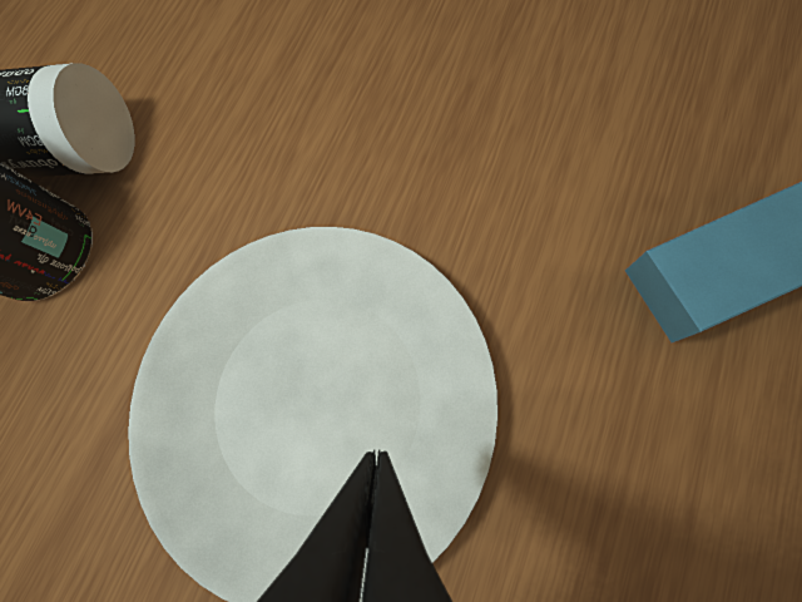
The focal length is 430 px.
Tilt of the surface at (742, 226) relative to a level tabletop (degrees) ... 0°
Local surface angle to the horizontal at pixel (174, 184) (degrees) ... 0°
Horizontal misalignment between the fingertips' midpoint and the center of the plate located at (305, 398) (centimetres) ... 5 centimeters
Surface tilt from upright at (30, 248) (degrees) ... 0°
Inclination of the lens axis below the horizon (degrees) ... 73°
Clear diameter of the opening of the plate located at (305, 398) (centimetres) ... 18 centimeters
